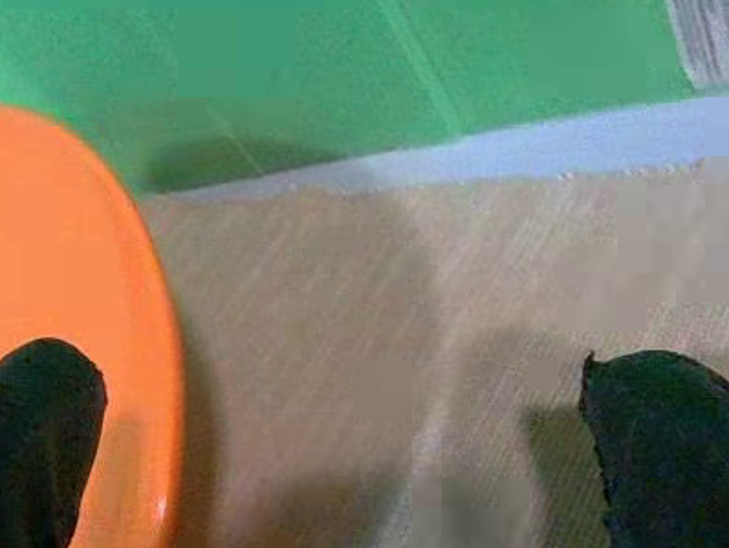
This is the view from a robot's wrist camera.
Between the spot at pixel (407, 281) and the spot at pixel (165, 202), the one closer to the camera is the spot at pixel (407, 281).
The distance from the camera to the spot at pixel (717, 220) is 13.9 cm.
Looking at the spot at pixel (499, 230) and the spot at pixel (440, 484), the one further back is the spot at pixel (499, 230).
The z-distance from the camera to the spot at pixel (315, 460) is 15.0 cm.
The distance from the camera to the spot at pixel (500, 393) comes out to 13.8 cm.
As the crow flies, the spot at pixel (407, 281) to the spot at pixel (440, 484) is 5.5 cm.
